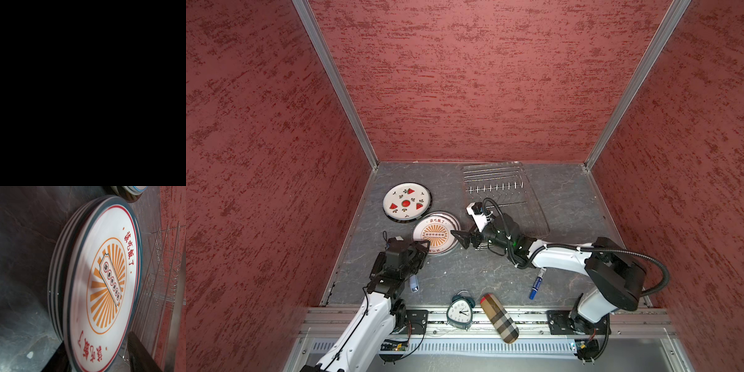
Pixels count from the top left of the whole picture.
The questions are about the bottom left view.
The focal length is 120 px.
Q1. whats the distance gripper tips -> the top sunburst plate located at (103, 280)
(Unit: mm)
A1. 62mm.

